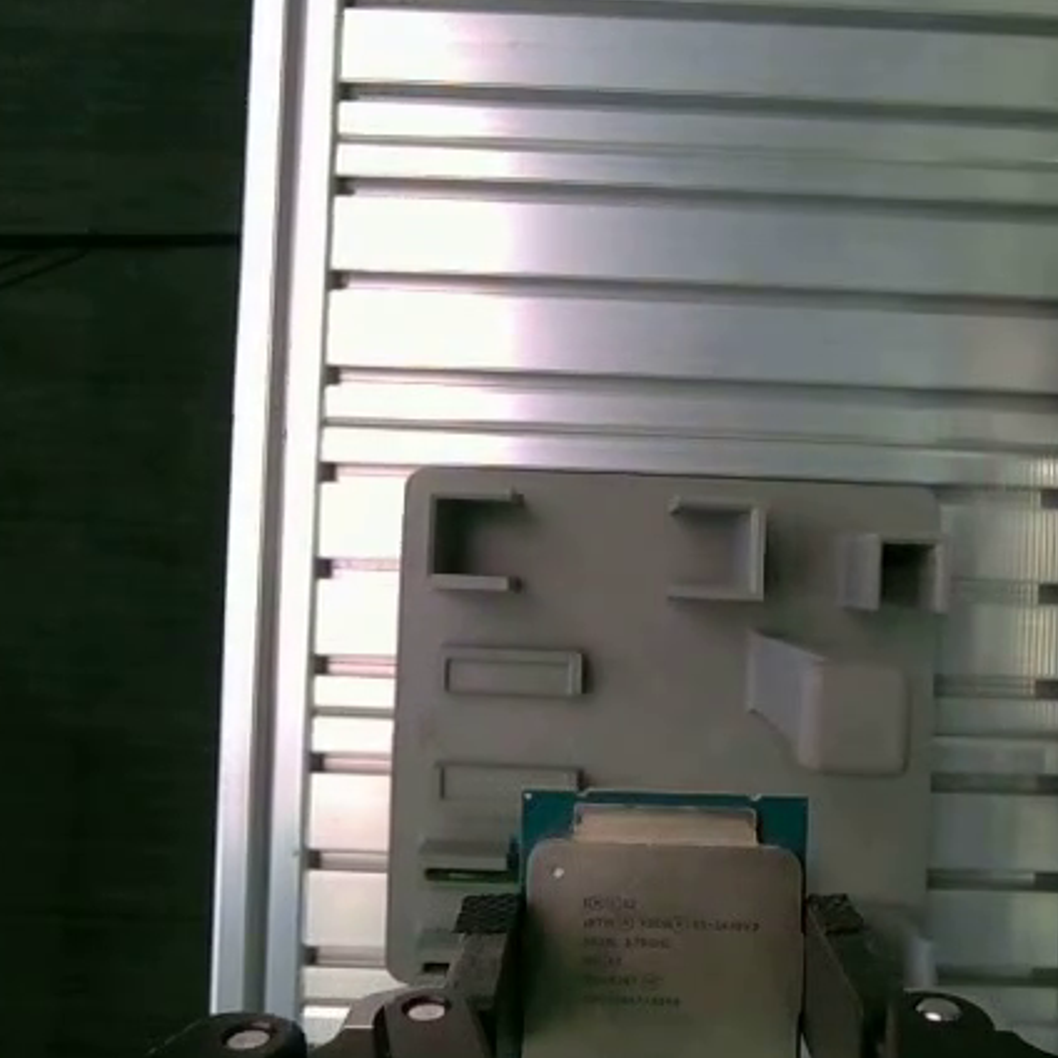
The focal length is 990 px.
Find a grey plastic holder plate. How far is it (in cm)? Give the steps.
Location: (612, 632)
Edges: (397, 720), (928, 743)
Size in pixels = sqrt((928 - 397)**2 + (743 - 720)**2) = 531 px
True size ~ 21.5 cm
Depth = focal length * true size / size in pixels = 990 * 21.5 / 531 = 40.1 cm
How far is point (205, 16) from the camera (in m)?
1.249
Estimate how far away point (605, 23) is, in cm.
41.3
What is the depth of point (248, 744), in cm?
40.5
